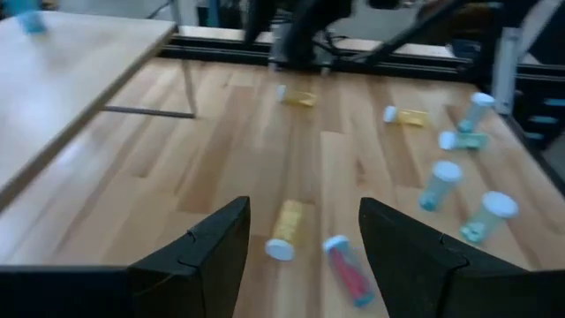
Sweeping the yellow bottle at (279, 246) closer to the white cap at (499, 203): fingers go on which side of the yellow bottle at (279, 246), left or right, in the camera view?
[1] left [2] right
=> [1]
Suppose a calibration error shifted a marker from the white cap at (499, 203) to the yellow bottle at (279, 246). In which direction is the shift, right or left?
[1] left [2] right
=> [1]
